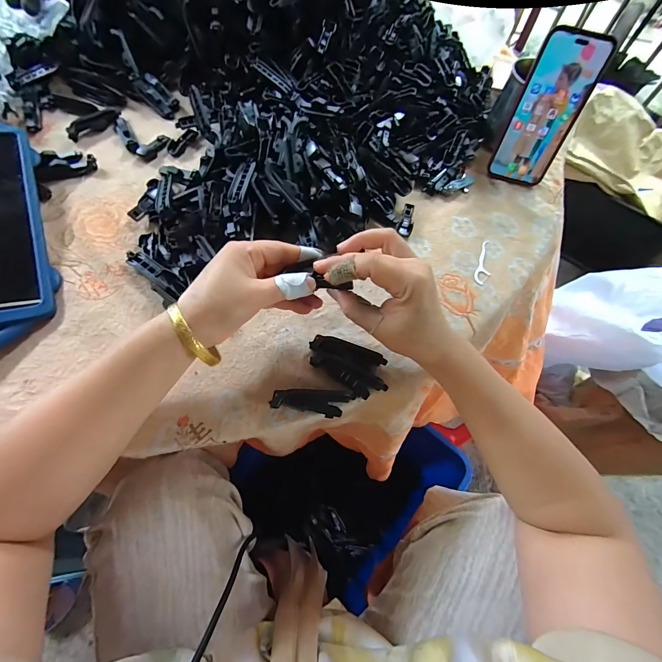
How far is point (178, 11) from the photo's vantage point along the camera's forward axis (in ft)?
1.516

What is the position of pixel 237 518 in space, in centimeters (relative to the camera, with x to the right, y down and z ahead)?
(-10.3, 20.7, 35.8)

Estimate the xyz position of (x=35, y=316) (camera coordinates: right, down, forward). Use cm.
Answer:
(-28.6, -1.4, 31.5)

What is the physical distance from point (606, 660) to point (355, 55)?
667mm

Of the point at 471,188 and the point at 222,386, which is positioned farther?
the point at 471,188

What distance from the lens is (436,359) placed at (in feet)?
0.869

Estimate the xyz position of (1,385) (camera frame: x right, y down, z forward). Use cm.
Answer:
(-29.7, 4.9, 29.3)

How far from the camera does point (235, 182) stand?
36.0cm

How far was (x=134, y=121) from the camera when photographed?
0.461m

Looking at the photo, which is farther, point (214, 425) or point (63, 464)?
point (214, 425)

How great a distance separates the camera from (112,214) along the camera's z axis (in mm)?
380

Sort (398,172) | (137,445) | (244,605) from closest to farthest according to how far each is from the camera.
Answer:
(137,445), (244,605), (398,172)

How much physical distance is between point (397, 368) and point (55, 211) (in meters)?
0.431

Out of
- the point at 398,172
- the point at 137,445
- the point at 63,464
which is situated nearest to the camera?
the point at 63,464

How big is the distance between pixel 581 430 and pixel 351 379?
89.4 centimetres

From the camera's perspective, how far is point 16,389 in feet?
0.958

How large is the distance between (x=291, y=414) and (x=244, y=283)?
0.127 metres

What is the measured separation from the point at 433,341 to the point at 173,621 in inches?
12.94

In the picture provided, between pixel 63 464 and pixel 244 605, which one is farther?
pixel 244 605

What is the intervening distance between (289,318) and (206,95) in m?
0.387

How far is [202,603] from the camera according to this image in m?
0.297

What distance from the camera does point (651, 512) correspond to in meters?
1.050

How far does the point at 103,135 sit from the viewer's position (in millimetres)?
443
